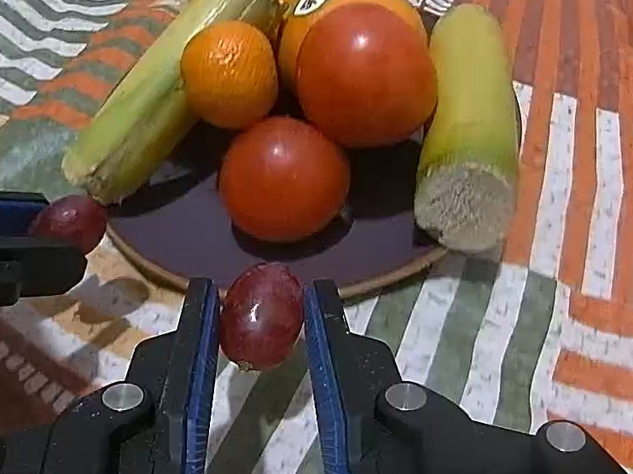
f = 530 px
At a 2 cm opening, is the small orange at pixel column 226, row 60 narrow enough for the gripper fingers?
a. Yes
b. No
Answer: b.
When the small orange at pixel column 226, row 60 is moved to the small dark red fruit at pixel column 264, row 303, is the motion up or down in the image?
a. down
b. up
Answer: a.
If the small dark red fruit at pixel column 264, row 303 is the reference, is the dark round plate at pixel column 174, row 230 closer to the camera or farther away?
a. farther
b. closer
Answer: a.
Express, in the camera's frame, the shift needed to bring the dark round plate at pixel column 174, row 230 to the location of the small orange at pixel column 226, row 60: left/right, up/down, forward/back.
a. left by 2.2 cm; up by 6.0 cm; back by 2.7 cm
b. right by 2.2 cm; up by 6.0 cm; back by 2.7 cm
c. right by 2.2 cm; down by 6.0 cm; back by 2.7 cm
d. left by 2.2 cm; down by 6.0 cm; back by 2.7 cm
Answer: b.
